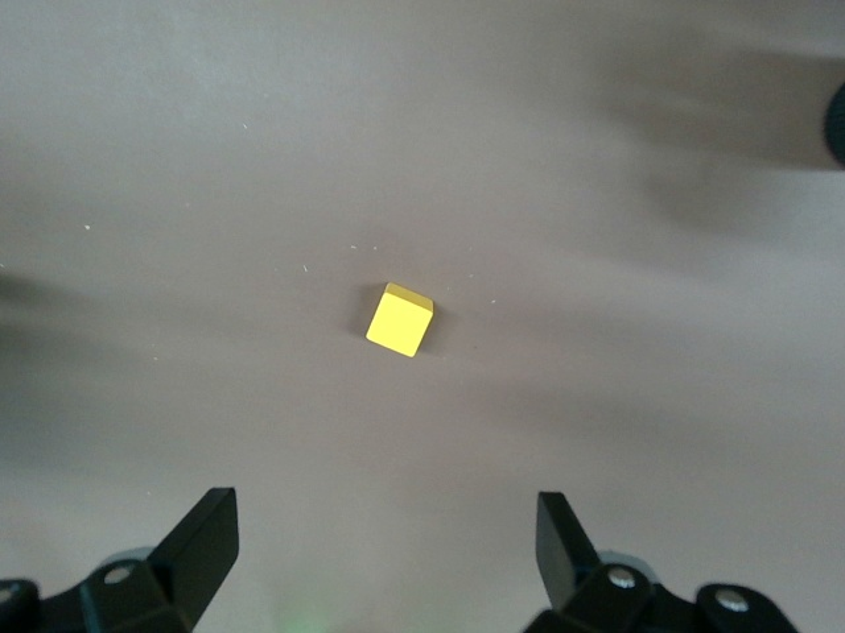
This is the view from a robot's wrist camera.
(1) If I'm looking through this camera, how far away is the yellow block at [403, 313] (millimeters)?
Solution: 476 millimeters
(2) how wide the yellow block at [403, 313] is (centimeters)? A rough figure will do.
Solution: 5 centimeters
